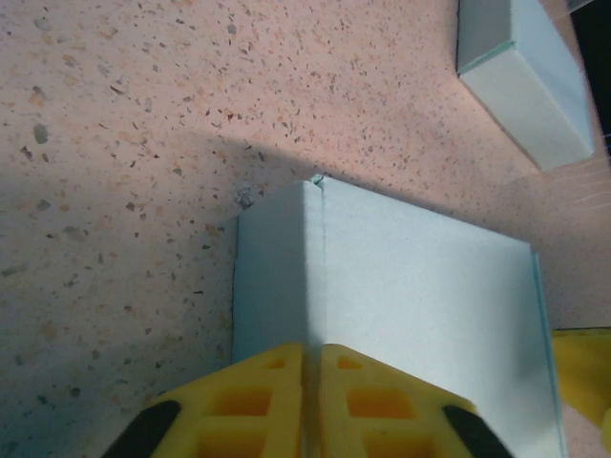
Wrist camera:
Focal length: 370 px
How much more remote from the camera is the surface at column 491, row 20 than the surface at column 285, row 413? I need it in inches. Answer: About 8 in
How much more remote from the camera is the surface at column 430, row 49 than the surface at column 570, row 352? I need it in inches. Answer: About 2 in
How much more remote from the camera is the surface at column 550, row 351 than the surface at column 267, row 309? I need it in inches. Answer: About 3 in
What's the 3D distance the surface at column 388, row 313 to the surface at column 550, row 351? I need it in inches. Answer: About 5 in
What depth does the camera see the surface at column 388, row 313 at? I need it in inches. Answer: About 5 in
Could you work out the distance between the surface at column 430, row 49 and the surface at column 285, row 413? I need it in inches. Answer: About 11 in
